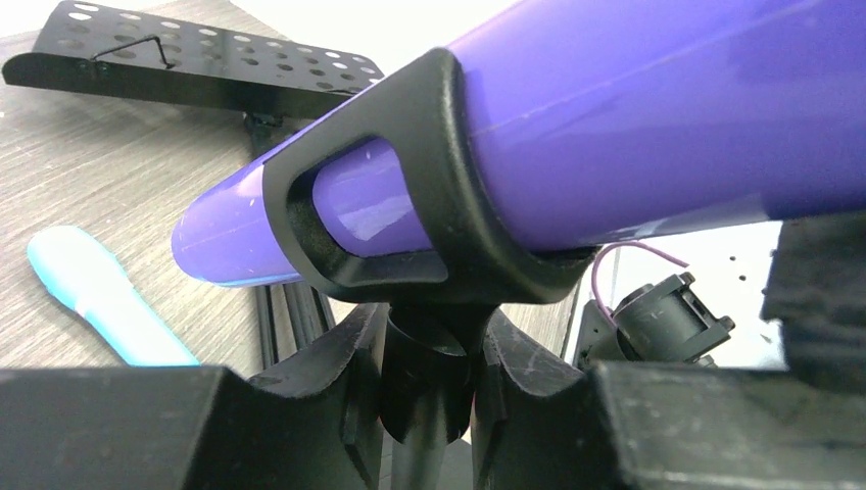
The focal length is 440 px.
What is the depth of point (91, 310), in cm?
30.6
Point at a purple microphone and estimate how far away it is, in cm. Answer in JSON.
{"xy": [666, 114], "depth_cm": 4.4}
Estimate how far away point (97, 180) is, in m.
0.405
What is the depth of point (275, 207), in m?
0.097
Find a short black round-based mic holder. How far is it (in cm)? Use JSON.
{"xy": [476, 270], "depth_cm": 6.9}
